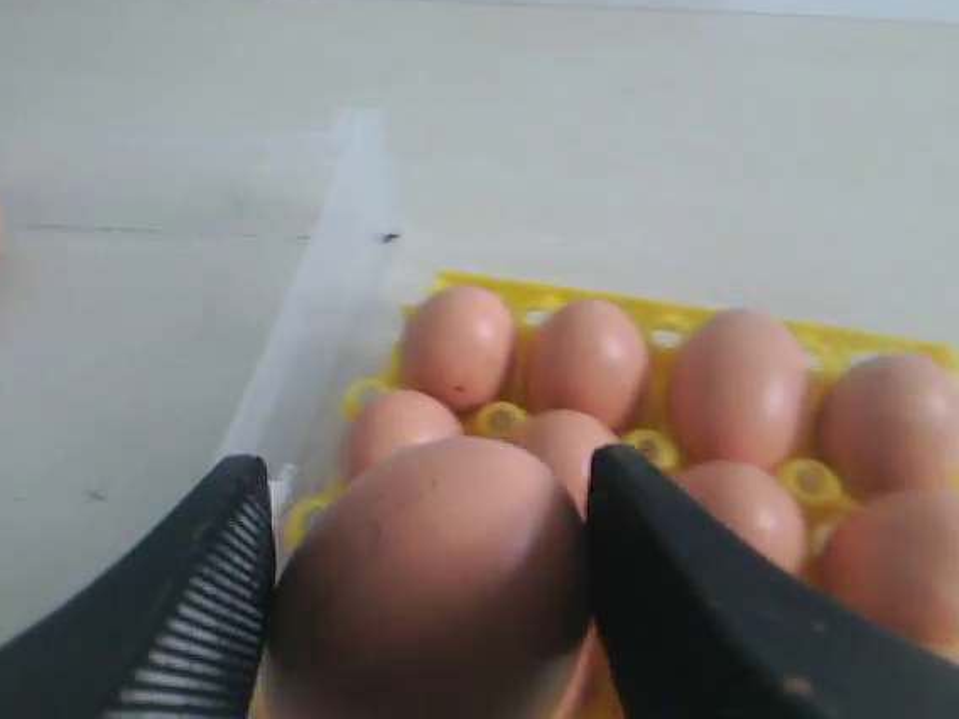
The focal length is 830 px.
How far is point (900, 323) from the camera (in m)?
0.349
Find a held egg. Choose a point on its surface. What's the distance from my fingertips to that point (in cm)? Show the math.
Where the fingertips would meet: at (426, 514), depth ≈ 12.0 cm
Held egg: at (436, 601), depth ≈ 9.6 cm
Forward = object depth - fingertip depth = 9.6 - 12.0 = -2.4 cm
Right of the fingertips ≈ 0.1 cm
Down from the fingertips ≈ 0.3 cm
Straight-line distance = sqrt(forward^2 + right^2 + down^2) = sqrt((-2.4)^2 + 0.1^2 + 0.3^2) = 2.4 cm
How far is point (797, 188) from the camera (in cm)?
41.0
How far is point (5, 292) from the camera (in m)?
0.407
